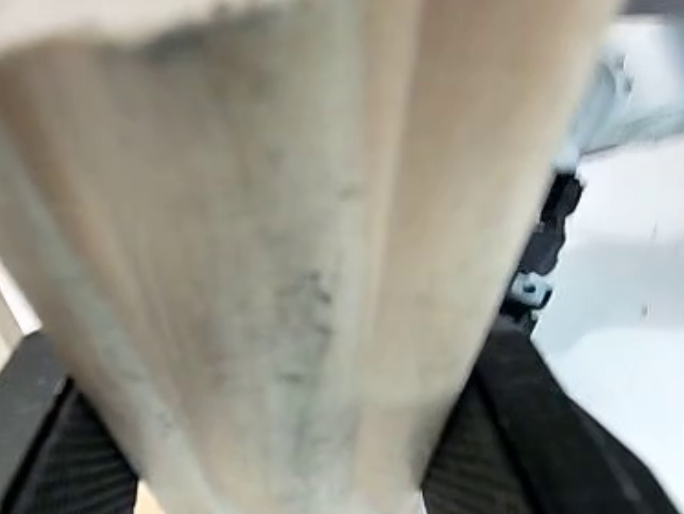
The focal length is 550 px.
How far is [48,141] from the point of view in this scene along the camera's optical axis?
0.04 metres

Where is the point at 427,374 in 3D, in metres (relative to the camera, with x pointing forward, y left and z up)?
(0.063, -0.009, -0.013)

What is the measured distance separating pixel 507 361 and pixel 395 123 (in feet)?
0.12

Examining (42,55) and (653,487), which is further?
(653,487)

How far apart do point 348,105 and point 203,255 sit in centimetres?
1.8

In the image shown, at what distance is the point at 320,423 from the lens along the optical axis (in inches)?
2.49

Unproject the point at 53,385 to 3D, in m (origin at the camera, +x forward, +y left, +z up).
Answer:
(0.060, 0.033, -0.015)

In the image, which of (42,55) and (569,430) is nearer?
(42,55)

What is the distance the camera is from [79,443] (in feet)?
0.20

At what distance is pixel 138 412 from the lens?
0.06 meters

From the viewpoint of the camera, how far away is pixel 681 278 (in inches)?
14.81

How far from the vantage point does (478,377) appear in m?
0.07

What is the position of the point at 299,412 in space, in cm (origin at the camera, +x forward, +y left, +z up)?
(6.1, 0.5, -1.7)

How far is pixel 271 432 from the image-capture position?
0.06 metres

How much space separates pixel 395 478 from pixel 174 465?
0.099 feet

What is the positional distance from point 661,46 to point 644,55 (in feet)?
0.04

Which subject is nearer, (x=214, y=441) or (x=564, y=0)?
(x=564, y=0)

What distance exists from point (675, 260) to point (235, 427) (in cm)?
39.5

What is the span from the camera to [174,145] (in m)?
0.04

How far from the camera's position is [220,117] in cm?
4.1
